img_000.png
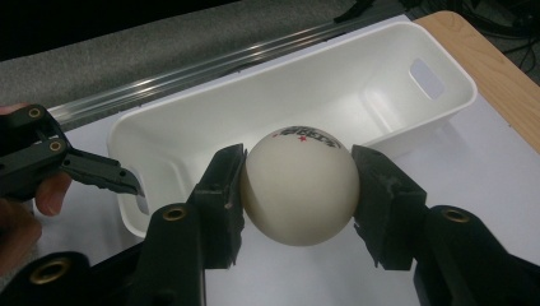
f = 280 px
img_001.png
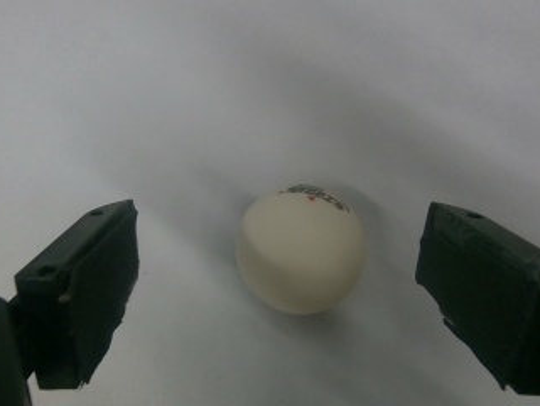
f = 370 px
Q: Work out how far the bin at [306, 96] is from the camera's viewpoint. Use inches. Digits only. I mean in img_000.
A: 11.3
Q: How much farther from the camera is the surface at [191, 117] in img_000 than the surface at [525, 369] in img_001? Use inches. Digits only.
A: 6.7
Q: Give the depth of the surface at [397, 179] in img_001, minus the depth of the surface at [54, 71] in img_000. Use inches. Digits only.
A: -42.4
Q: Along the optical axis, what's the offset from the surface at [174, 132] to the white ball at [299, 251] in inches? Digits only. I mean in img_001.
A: -1.6
